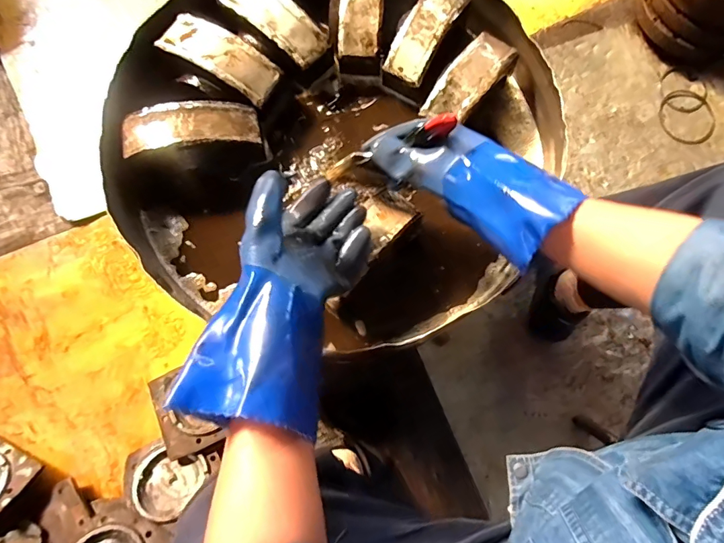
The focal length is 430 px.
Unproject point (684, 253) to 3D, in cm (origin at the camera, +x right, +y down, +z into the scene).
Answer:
(22.1, -1.2, 27.7)

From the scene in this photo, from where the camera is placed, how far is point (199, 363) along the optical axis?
0.313 meters

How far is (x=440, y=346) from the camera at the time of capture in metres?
0.795

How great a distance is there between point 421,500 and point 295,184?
0.582 meters

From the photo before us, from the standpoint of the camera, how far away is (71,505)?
75.2cm

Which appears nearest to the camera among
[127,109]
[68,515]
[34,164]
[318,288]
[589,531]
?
[589,531]

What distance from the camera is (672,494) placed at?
8.61 inches

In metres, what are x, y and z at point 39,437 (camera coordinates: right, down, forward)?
(-0.560, 0.288, 0.802)

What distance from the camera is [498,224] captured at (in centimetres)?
36.4

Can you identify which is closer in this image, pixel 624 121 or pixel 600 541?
pixel 600 541

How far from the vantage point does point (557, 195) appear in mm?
337

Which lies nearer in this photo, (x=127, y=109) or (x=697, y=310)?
(x=697, y=310)

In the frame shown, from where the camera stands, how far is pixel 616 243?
314 millimetres

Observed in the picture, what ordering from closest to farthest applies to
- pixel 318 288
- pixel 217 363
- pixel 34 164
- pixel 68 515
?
pixel 217 363, pixel 318 288, pixel 68 515, pixel 34 164

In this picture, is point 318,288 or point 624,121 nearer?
point 318,288

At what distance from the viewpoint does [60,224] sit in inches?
34.88

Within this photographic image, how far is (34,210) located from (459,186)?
2.930 feet

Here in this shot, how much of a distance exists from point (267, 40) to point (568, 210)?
0.444m

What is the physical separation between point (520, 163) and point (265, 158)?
0.340 m

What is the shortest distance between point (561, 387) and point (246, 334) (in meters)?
0.676

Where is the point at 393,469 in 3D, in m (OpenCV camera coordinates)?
(0.060, 0.349, 0.773)

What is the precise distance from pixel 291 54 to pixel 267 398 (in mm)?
439

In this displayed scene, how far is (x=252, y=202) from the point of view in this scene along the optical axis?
0.358 meters
